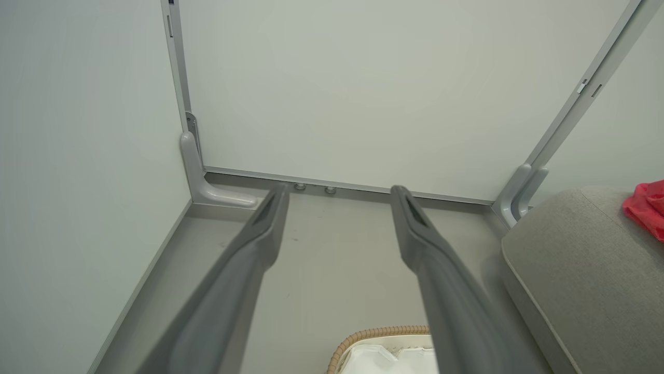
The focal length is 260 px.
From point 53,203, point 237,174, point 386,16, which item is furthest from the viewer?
point 237,174

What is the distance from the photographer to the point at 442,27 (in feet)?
1.737

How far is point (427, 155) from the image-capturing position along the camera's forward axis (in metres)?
0.720

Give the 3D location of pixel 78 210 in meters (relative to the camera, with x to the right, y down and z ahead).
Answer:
(-0.295, 0.037, 0.280)

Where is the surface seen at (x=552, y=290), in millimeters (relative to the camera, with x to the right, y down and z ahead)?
(426, 215, 471)

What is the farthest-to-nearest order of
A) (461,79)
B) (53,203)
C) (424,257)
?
1. (461,79)
2. (53,203)
3. (424,257)

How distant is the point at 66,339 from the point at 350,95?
2.063 ft

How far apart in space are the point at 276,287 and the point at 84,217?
370 mm

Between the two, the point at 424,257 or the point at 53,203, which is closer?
the point at 424,257

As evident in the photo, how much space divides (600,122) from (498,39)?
0.439 metres

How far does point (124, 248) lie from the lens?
375 mm

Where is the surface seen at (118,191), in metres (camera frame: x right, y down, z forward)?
(-0.301, 0.017, 0.346)

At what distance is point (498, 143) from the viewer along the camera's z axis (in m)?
0.707

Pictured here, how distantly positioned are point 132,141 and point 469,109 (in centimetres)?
71.6

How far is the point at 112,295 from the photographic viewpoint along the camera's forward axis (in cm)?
35.7

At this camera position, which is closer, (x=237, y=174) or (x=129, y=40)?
(x=129, y=40)

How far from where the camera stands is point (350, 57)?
0.557 metres

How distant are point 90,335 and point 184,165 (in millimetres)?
332

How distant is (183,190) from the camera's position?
1.820 ft

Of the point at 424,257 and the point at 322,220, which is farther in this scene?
the point at 322,220

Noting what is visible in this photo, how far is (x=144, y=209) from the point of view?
41.7 centimetres

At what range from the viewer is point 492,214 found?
0.897 metres
